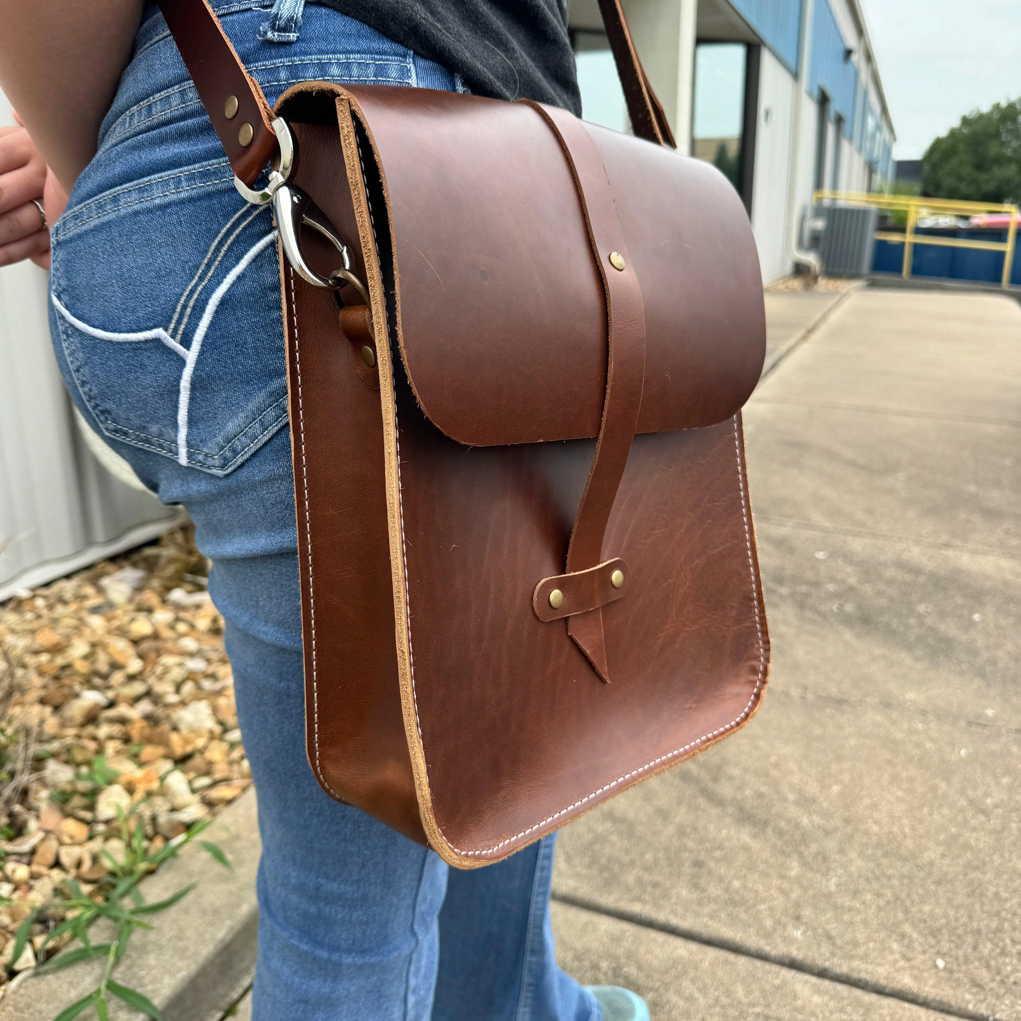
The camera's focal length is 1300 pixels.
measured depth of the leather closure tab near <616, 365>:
0.436 m.
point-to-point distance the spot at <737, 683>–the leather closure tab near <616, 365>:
0.151 m.
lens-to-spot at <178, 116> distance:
0.408 m.
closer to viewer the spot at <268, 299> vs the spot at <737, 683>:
The spot at <268, 299>.
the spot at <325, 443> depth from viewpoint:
0.405 m.
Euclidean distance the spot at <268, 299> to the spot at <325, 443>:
0.050 m.
